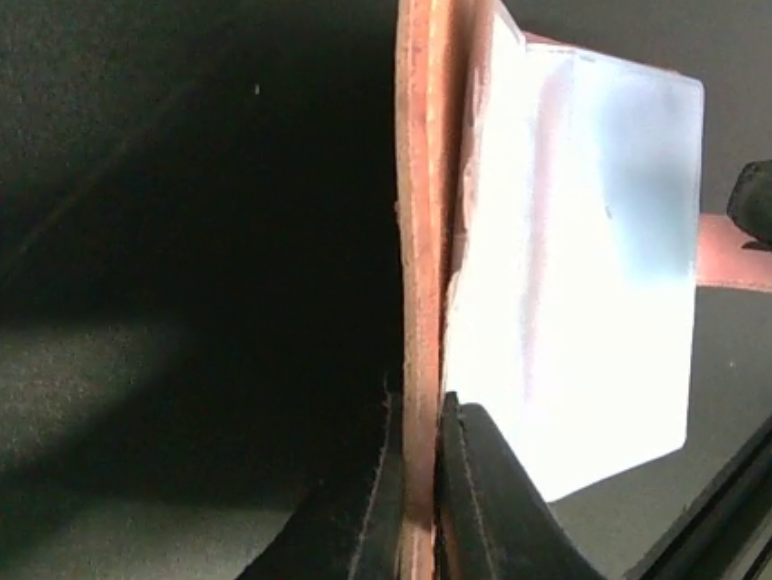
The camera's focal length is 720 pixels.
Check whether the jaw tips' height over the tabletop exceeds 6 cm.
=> no
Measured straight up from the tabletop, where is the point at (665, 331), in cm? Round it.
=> roughly 2 cm
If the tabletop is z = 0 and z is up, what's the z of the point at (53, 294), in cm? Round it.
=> roughly 0 cm
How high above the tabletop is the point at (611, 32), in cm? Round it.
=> roughly 0 cm
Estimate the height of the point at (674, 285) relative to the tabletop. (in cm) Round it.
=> roughly 2 cm
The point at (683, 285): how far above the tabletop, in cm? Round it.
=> roughly 2 cm
